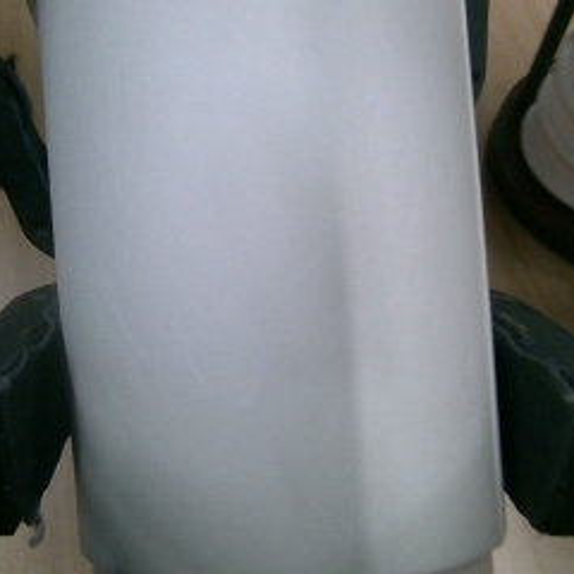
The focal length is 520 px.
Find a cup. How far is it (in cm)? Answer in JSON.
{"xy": [273, 288], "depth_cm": 6.4}
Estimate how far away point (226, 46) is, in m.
0.063
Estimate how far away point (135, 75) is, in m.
0.066
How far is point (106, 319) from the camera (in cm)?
7.1
